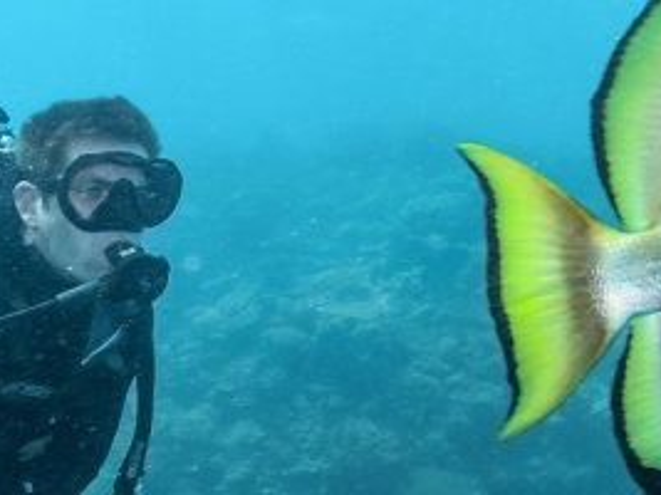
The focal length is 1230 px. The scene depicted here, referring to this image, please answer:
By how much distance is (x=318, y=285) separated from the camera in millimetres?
12898

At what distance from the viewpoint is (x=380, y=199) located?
17.0 meters

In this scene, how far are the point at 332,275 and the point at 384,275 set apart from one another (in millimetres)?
678

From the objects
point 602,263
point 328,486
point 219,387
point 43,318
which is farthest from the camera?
point 219,387

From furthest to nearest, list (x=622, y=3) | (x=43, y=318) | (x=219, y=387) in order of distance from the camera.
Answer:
(x=622, y=3), (x=219, y=387), (x=43, y=318)

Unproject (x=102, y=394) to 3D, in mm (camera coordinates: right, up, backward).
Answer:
(-712, -460, -3833)

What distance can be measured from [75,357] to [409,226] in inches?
448

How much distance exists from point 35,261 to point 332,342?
7254mm

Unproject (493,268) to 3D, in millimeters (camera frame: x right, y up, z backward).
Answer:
(97, -13, -735)

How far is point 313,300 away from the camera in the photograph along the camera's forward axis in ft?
40.5

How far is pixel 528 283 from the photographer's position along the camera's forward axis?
28.5 inches

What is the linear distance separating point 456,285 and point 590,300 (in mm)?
11698

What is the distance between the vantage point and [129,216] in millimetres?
3713

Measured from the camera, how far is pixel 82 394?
3744 millimetres

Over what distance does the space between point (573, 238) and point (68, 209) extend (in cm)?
310

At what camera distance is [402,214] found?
15.5m

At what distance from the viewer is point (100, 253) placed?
3794mm

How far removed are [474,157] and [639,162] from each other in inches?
4.7

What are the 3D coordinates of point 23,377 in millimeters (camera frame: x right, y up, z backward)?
(-891, -377, -3557)

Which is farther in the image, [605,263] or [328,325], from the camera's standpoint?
[328,325]

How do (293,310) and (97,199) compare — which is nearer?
(97,199)

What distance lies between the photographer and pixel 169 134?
38.0 metres

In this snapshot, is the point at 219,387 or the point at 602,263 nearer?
the point at 602,263
